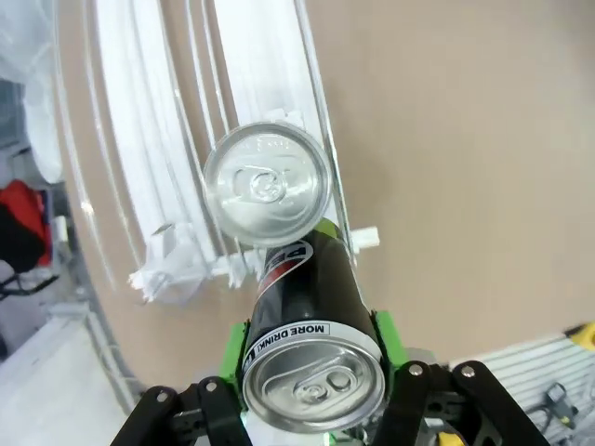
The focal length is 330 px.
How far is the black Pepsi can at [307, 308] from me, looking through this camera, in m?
0.12 meters

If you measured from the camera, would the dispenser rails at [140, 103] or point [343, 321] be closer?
point [343, 321]

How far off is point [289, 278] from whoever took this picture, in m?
0.14 meters

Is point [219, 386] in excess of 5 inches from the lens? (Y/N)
N

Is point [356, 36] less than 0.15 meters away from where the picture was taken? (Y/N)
N

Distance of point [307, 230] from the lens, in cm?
15 centimeters

